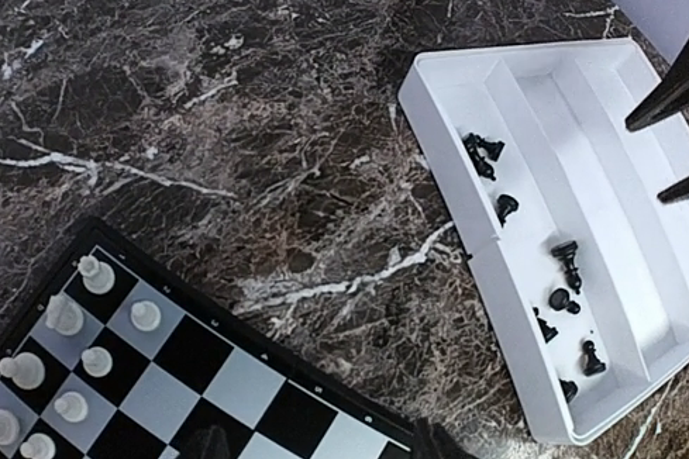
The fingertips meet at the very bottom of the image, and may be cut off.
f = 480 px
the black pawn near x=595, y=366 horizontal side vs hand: right
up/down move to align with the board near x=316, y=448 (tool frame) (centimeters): down: 12.5
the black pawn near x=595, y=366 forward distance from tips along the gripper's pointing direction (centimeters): 13.6
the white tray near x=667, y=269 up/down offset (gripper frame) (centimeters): down: 9.0
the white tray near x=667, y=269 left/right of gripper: right
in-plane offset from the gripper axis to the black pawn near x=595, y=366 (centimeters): right: 18.5; down: 12.5
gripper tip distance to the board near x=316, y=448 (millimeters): 155
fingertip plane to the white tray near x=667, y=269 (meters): 0.192
